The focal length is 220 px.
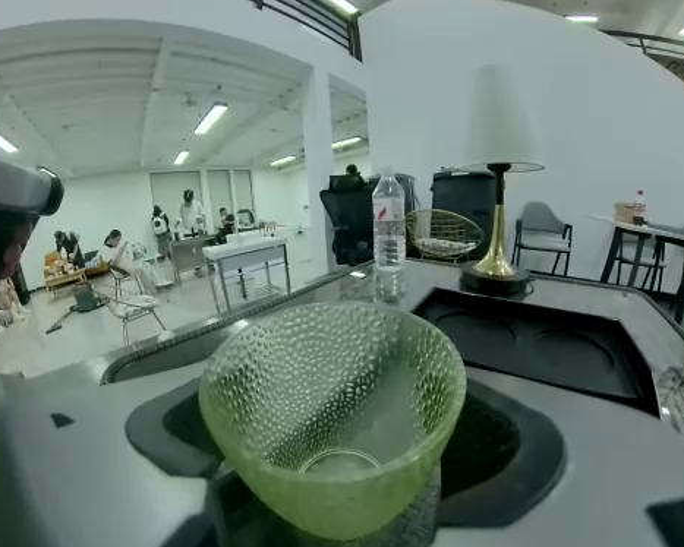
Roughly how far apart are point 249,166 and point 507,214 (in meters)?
6.012

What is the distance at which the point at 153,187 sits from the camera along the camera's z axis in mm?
4375

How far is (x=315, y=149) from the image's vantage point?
206.0 cm

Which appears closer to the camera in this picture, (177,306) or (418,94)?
(418,94)

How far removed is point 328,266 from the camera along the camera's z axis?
239.0 centimetres

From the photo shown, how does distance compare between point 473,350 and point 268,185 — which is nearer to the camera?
point 473,350

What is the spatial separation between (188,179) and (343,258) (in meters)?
5.919

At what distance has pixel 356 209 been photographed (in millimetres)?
1891

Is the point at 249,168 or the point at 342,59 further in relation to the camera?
the point at 249,168

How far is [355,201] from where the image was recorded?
1884 mm

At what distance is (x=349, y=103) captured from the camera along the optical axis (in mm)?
3139

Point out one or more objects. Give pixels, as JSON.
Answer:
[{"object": "cup", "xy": [333, 433]}]

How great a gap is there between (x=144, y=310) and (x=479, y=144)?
6.917 ft

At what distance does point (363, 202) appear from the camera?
193.0cm

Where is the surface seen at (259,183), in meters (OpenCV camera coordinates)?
(-2.272, -2.484, 5.603)

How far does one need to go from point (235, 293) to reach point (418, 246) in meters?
1.696

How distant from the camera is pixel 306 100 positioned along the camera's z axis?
1.955 metres

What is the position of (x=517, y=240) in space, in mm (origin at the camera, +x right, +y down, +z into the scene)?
(1570, -269, 1680)
